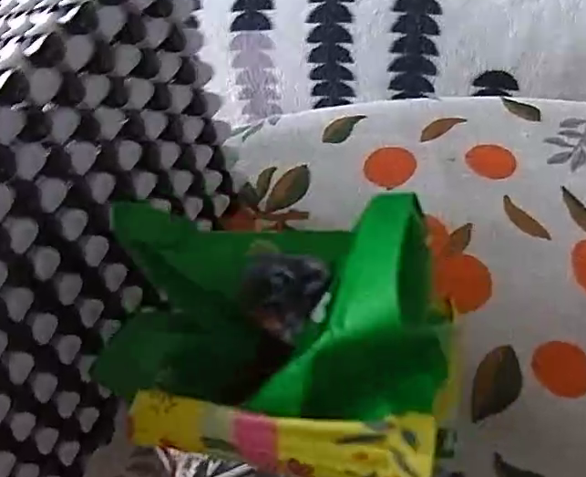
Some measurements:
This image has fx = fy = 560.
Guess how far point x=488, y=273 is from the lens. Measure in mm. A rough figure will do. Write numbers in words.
one hundred seventy-nine millimetres
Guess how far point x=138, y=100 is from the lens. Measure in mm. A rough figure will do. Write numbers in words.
one hundred fifty-three millimetres
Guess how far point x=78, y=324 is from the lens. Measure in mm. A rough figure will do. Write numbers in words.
one hundred fifty-five millimetres
